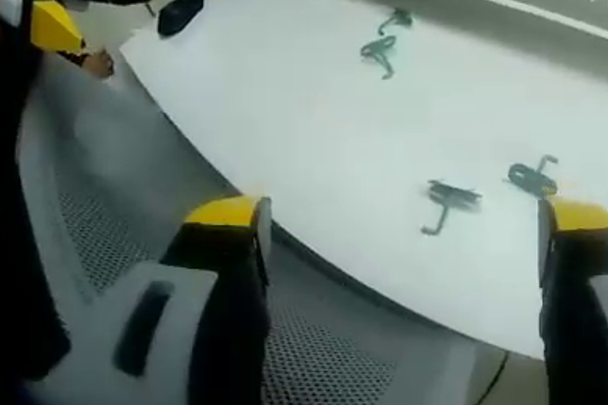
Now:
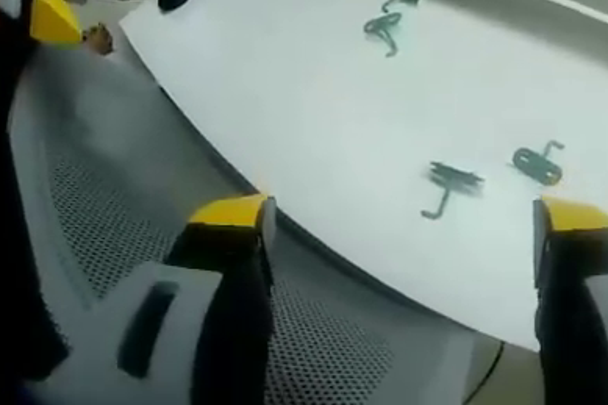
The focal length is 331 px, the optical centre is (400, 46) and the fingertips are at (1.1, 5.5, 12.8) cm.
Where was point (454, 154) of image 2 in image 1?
[451, 172]
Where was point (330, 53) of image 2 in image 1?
[327, 77]
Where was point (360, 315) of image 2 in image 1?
[360, 326]
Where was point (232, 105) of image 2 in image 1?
[232, 128]
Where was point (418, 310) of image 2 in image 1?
[418, 322]
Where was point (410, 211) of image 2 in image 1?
[409, 228]
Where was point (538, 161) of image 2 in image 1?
[533, 176]
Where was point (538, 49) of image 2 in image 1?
[530, 65]
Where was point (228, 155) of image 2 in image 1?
[230, 176]
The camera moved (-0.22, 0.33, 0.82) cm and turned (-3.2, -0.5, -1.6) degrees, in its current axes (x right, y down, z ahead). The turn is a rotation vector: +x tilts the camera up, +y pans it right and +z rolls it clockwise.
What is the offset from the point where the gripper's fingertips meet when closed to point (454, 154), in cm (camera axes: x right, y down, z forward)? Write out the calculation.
Match in image 1: (451, 172)
Lens distortion: small
Corrected for the turn = (451, 172) rotated by (3.2, 0.5, 1.6) degrees = (450, 153)
Shift in x = 450 - 454 = -4 px, too small to triangulate
Depth ~ 26.2 cm
Right of the camera ~ 4.5 cm
Down from the camera ~ 8.9 cm
Offset = (right, down, depth) - fingertips = (4.5, 8.9, 26.2) - (1.1, 5.5, 12.8) = (3.4, 3.4, 13.4) cm
Between the fingers? no
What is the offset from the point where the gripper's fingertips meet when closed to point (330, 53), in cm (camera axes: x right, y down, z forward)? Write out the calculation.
Match in image 1: (327, 77)
Lens distortion: small
Corrected for the turn = (327, 77) rotated by (3.2, 0.5, 1.6) degrees = (330, 56)
Shift in y = 56 - 53 = 3 px, too small to triangulate
Depth ~ 35.1 cm
Right of the camera = (x - centre x) * depth / focal length = (330 - 400) * 35.1 / 331 = -7.4 cm
Down from the camera = (y - centre y) * depth / focal length = (53 - 46) * 35.1 / 331 = 0.7 cm
Offset = (right, down, depth) - fingertips = (-7.4, 0.7, 35.1) - (1.1, 5.5, 12.8) = (-8.5, -4.8, 22.3) cm
Between the fingers? no
